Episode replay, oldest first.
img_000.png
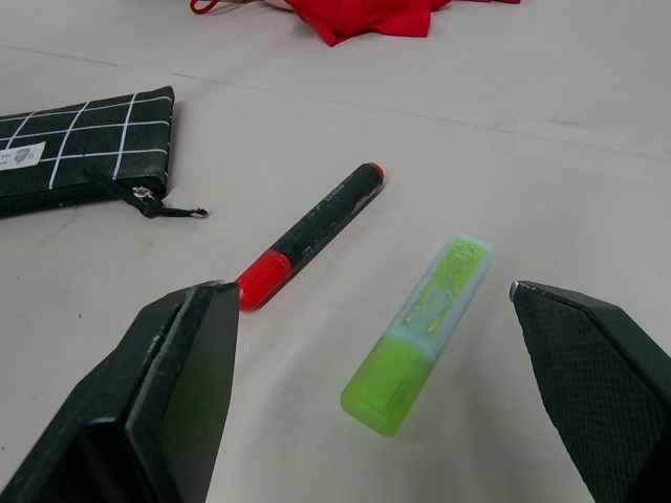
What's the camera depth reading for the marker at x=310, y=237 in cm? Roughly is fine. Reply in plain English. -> It's about 21 cm away.
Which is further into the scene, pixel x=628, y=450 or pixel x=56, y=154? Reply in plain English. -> Farther: pixel x=56, y=154
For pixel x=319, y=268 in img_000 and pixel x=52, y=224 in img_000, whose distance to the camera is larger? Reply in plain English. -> Pixel x=52, y=224 in img_000 is further away.
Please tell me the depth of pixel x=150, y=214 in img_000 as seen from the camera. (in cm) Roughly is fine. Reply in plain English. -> Maybe 25 cm.
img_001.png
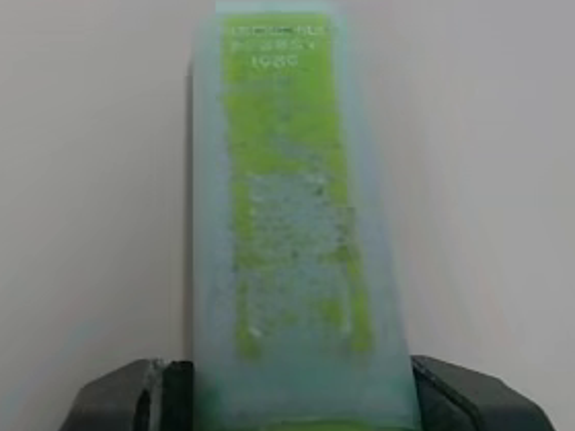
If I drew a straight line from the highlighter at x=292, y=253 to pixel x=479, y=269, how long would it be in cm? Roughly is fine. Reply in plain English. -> Roughly 4 cm in a straight line.
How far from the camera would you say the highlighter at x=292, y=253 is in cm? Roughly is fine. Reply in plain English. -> Estimated at 9 cm.
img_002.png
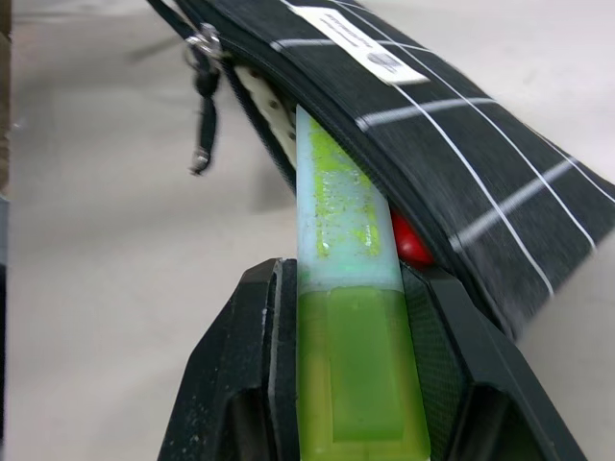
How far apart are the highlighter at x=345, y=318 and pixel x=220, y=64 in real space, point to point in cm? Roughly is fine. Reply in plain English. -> Around 10 cm, point to point.
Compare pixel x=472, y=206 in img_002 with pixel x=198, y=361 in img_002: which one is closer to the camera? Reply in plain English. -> That's pixel x=198, y=361 in img_002.
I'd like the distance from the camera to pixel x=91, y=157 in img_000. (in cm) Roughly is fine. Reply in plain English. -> 27 cm, roughly.
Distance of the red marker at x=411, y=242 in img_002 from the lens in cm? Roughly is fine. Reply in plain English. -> The depth is 9 cm.
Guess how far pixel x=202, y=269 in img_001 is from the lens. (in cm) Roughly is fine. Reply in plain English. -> Approximately 10 cm.
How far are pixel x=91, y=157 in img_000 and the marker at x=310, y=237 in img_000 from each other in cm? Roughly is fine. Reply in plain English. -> Straight line: 17 cm.
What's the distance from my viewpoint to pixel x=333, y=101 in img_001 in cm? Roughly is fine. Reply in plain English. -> Looks like 11 cm.
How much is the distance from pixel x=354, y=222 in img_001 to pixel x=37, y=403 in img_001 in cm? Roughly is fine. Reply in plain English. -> I'd say 5 cm.
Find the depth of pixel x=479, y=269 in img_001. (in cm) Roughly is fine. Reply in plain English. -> I'd estimate 12 cm.
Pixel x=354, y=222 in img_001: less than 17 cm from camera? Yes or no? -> yes
